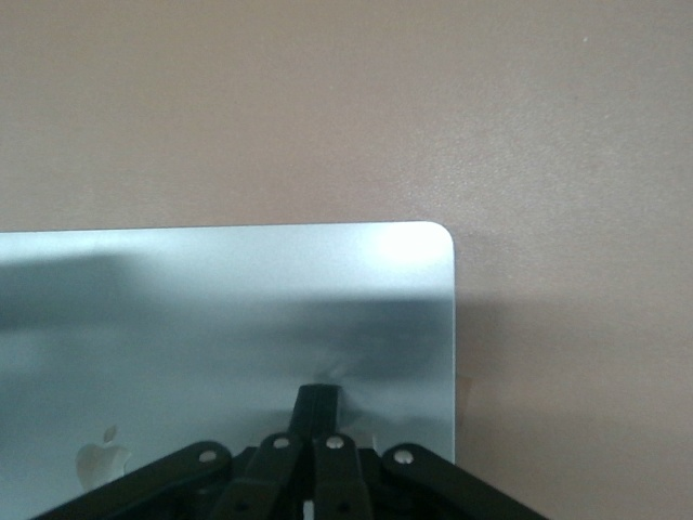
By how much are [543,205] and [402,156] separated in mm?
58

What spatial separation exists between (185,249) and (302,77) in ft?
0.30

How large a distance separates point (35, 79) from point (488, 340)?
252 mm

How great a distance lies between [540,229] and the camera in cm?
16.1

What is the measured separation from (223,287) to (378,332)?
0.224 feet

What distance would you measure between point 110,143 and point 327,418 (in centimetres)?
16.7

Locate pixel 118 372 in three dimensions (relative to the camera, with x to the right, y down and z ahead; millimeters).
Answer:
(-103, 49, 186)

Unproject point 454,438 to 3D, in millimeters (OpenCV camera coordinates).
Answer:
(41, 68, 161)

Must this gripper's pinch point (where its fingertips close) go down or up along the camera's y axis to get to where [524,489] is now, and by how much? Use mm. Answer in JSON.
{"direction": "down", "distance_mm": 29}

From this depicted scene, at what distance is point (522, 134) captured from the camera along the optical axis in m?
0.16

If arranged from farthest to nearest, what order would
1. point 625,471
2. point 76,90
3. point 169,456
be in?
point 76,90 → point 625,471 → point 169,456

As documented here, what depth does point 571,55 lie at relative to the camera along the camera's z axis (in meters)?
0.16

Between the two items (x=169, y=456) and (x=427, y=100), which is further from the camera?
(x=427, y=100)

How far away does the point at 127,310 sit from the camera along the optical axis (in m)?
0.18

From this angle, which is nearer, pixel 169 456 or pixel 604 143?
pixel 169 456

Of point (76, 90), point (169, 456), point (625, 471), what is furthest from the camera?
point (76, 90)

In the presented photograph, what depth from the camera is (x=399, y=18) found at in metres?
0.17

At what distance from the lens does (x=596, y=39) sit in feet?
0.51

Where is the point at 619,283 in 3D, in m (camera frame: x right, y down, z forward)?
(0.101, 0.008, 0.155)

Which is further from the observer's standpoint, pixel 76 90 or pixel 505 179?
pixel 76 90

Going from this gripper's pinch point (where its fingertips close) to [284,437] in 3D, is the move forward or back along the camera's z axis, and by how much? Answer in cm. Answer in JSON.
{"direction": "back", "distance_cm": 4.5}

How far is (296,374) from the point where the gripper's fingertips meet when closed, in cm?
1.9

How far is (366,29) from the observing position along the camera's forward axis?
175mm

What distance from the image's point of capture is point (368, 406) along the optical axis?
0.17 m

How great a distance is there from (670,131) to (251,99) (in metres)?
0.17

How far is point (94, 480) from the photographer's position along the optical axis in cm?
18.7

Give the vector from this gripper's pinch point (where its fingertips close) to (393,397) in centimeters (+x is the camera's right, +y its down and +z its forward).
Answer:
(2.8, -0.7, 0.0)
